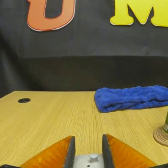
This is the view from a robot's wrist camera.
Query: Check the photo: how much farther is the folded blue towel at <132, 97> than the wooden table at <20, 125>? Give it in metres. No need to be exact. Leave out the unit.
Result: 0.09
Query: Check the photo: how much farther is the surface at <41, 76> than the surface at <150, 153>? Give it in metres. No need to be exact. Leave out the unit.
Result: 0.41
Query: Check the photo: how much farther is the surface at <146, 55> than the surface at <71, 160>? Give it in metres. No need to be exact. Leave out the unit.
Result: 0.40
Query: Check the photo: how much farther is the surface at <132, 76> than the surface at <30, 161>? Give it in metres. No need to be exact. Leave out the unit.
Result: 0.46
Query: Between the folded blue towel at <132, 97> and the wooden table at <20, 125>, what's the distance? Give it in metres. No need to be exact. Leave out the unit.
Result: 0.33
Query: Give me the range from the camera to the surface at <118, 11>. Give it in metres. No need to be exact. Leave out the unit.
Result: 0.49
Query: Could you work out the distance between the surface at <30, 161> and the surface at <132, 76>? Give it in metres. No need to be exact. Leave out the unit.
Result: 0.53
